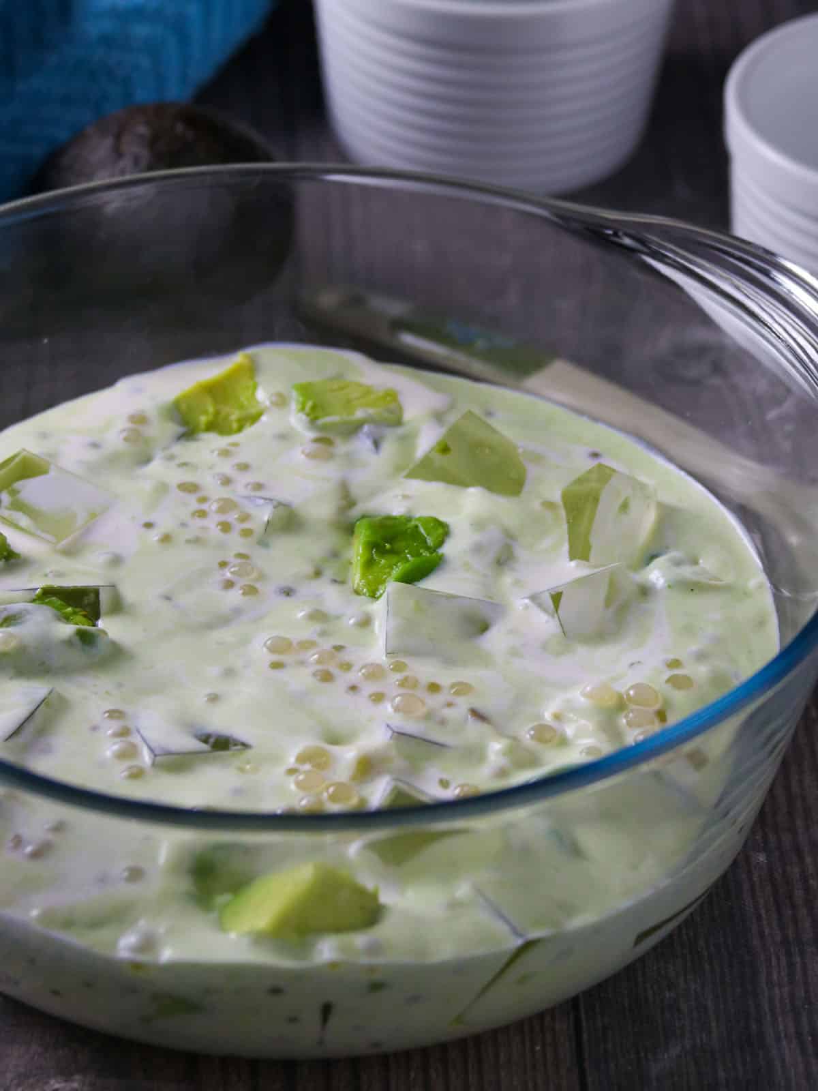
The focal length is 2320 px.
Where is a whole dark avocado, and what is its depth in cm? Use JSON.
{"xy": [159, 234], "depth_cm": 75.5}
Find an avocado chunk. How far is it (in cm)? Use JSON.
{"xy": [301, 903], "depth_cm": 52.4}
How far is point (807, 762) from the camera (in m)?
0.668
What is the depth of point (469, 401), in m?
0.737
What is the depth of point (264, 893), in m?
0.528
